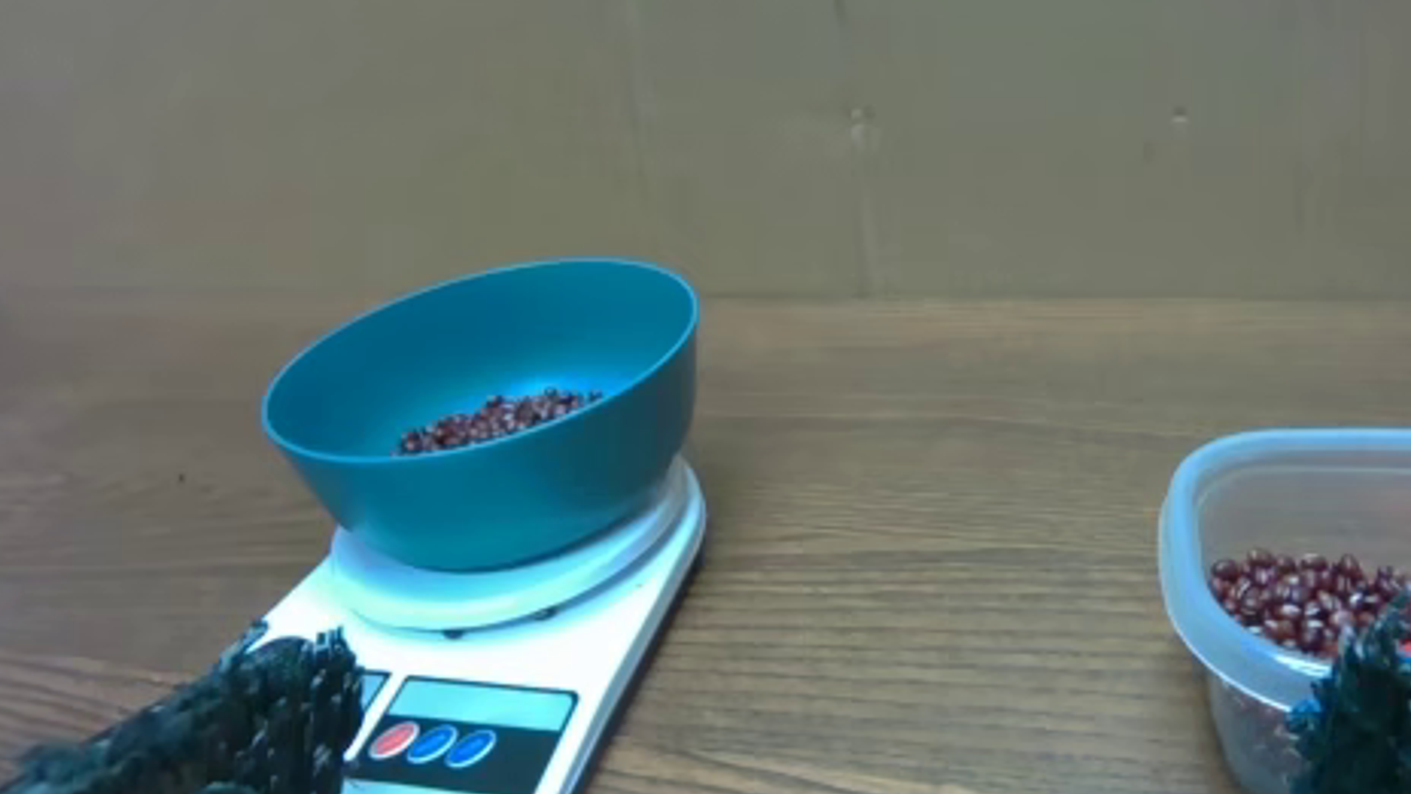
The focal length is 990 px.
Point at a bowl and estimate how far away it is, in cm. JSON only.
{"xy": [579, 323], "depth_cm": 46.3}
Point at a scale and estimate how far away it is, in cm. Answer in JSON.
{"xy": [503, 652], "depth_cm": 34.4}
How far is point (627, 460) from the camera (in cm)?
35.6
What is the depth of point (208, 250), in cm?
79.0
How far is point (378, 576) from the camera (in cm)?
35.9
